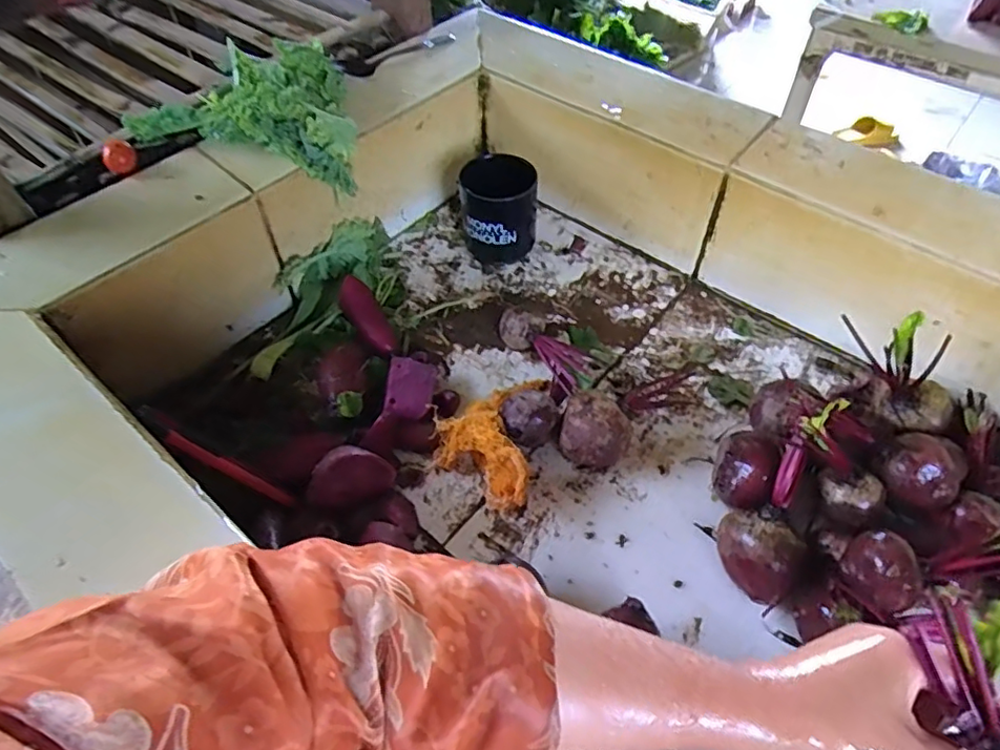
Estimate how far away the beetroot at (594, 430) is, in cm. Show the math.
Endpoints: (595, 390), (595, 470)
True size ≈ 7.0 cm
Size in pixels = 470 - 390 = 80 px
Focal length ≈ 610 px
Distance from the camera = focal length × true size / size in pixels = 610 × 7.0 / 80 = 53.4 cm
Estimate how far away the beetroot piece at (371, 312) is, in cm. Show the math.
Endpoints: (344, 277), (392, 355)
True size ≈ 9.3 cm
Size in pixels = √((392 - 344)² + (355 - 277)²) = 92 px
Distance from the camera = focal length × true size / size in pixels = 610 × 9.3 / 92 = 61.7 cm
